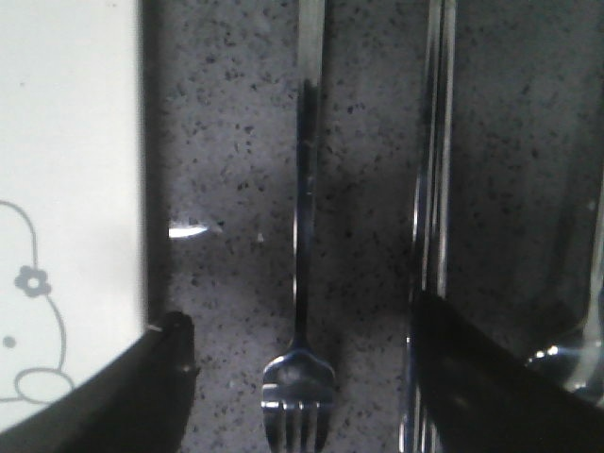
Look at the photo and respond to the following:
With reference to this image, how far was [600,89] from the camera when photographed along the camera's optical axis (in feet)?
0.495

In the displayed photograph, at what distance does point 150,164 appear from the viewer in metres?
0.154

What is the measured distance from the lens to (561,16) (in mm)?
148

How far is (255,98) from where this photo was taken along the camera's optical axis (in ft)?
0.497

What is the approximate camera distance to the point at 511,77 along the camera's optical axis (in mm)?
151

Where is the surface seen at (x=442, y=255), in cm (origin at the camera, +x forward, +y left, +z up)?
(15.8, -4.9, -1.3)

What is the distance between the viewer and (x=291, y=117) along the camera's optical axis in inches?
5.99

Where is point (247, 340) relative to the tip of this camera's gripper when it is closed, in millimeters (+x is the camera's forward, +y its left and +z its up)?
(47, 21, -12)

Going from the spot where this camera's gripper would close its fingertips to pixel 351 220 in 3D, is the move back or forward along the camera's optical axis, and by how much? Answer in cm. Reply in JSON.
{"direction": "forward", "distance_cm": 4.1}

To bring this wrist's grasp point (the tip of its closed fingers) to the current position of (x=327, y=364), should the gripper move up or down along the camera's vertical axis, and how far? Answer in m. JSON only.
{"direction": "down", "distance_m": 0.020}

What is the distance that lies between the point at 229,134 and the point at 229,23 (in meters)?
0.035

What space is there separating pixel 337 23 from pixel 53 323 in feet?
0.453

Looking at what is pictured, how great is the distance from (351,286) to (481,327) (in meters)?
0.048

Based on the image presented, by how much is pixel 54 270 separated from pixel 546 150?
169mm

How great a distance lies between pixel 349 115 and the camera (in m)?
0.152

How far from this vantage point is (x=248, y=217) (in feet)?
0.515

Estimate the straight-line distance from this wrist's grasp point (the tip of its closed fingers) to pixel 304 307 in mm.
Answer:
45

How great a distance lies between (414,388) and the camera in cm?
16.4

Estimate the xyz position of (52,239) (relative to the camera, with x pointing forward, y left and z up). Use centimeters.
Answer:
(15.7, 8.2, -0.8)

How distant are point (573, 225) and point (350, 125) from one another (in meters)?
0.082

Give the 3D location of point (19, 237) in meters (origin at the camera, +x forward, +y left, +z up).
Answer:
(0.157, 0.093, -0.007)

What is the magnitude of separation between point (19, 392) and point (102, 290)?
4.9 cm
